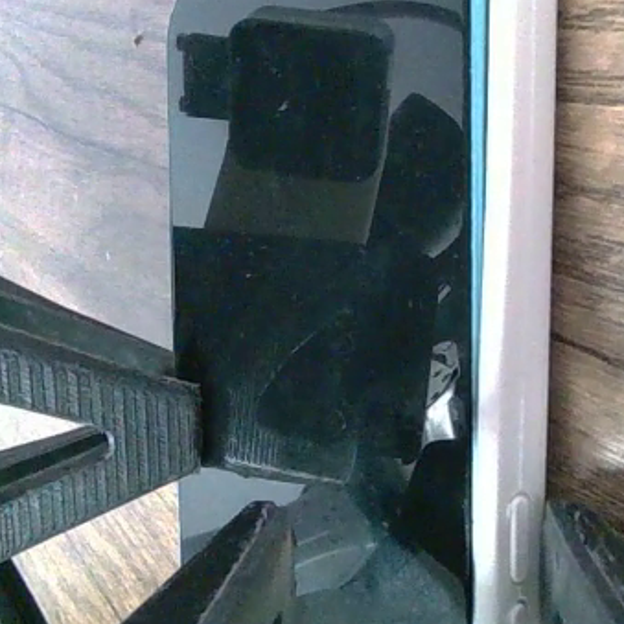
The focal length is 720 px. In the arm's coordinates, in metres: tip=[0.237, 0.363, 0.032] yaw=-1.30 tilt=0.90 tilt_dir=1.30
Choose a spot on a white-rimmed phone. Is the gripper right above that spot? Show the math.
White-rimmed phone: at (361, 65)
Spot straight below the gripper: (423, 544)
Gap right in the image ≈ -0.011 m
Gap up in the image ≈ 0.066 m
Image right, in the arm's axes = (cos(yaw), sin(yaw)) = (cos(-1.30), sin(-1.30)) = (0.267, -0.964)
Image up, in the arm's axes = (-sin(yaw), cos(yaw)) = (0.964, 0.267)
Move = gap right × image right + gap up × image up = -0.011 × (0.267, -0.964) + 0.066 × (0.964, 0.267) = (0.061, 0.028) m
Target = tip + move = (0.237, 0.363) + (0.061, 0.028) = (0.298, 0.391) m
Length of the move = √(0.061² + 0.028²) = 0.067 m
Lined up (within 0.02 m)? 0.067 ≥ 0.02, so no
